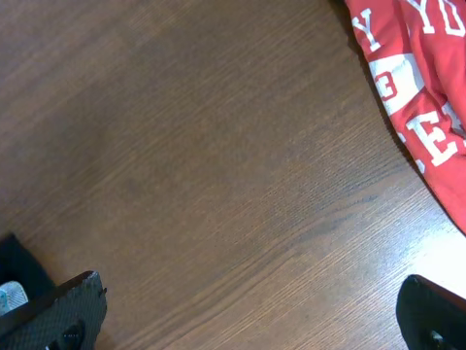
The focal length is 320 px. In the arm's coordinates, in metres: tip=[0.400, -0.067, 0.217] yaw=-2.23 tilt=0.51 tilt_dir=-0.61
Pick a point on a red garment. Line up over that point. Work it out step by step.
Red garment: at (456, 136)
Where the gripper would land: (257, 226)
Error right in the picture ≈ 0.192 m
Error up in the picture ≈ 0.088 m
Picture right, in the arm's axes = (cos(yaw), sin(yaw)) = (cos(-2.23), sin(-2.23)) = (-0.612, -0.790)
Picture up, in the arm's axes = (-sin(yaw), cos(yaw)) = (0.790, -0.612)
Move = error right × picture right + error up × picture up = 0.192 × (-0.612, -0.790) + 0.088 × (0.790, -0.612) = (-0.048, -0.206) m
Target = tip + move = (0.400, -0.067) + (-0.048, -0.206) = (0.352, -0.273) m
Distance to move = √((-0.048)² + (-0.206)²) = 0.212 m
Lined up already (within 0.02 m)? 0.212 ≥ 0.02, so no
